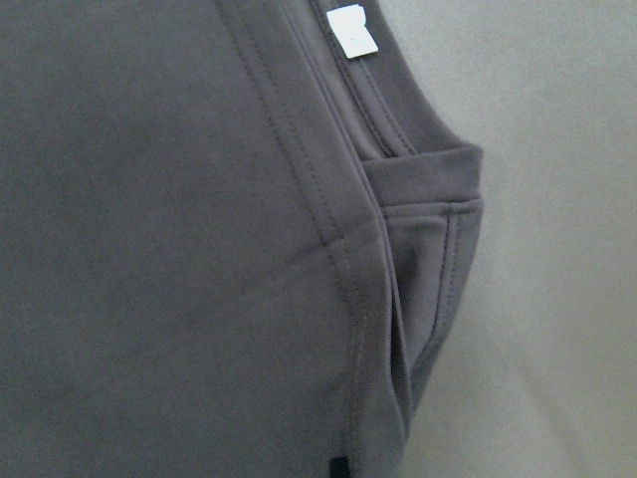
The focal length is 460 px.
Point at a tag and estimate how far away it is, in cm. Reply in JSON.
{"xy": [352, 31], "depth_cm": 16.4}
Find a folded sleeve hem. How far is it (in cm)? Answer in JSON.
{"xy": [428, 249], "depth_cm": 15.4}
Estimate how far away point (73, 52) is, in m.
0.162
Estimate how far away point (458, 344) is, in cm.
15.7
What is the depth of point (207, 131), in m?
0.159
